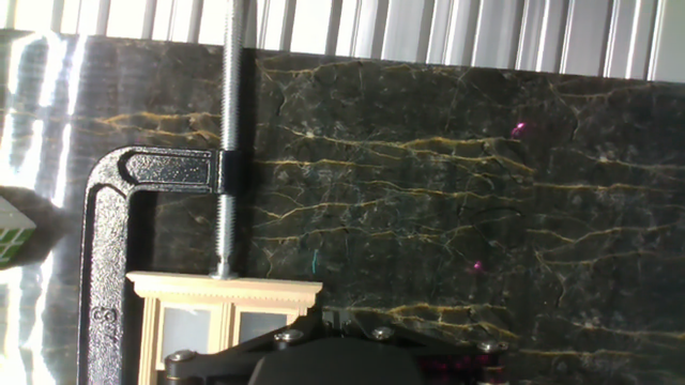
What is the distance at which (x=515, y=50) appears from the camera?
1.413ft

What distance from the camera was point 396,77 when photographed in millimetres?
428

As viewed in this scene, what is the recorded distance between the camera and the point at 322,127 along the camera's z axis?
428 millimetres

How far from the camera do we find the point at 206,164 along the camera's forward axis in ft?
1.345

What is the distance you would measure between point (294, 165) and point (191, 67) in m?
0.124

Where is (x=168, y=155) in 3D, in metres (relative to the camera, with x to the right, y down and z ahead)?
(-0.151, -0.028, 0.412)

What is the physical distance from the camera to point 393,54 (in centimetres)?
42.9

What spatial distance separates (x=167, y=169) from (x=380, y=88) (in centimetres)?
19.7

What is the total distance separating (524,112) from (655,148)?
0.396 feet

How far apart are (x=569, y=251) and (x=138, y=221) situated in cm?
38.2

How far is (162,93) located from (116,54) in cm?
5.3

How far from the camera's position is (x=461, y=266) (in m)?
0.431

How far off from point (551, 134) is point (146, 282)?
372 mm

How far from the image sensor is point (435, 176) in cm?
42.9

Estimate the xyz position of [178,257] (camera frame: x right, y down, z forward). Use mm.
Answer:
(-148, 61, 427)

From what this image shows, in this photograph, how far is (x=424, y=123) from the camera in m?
0.428

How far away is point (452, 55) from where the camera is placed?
0.430m

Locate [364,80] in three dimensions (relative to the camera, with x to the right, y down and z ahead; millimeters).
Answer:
(17, -95, 428)
